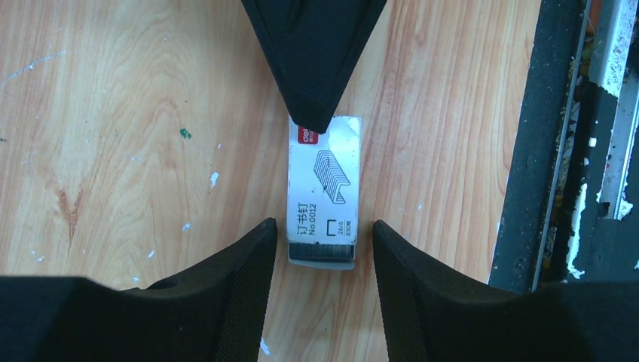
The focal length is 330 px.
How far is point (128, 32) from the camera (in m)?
0.15
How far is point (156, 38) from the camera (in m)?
0.15
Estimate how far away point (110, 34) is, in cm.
15.2
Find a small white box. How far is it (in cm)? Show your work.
Location: (322, 203)
Endpoints: (288, 191), (358, 193)
Span in the image = sqrt((358 - 288)^2 + (193 - 191)^2) = 70 px
True span: about 3.1 cm
Distance from the camera = focal length * true span / span in the image = 330 * 3.1 / 70 = 14.6 cm
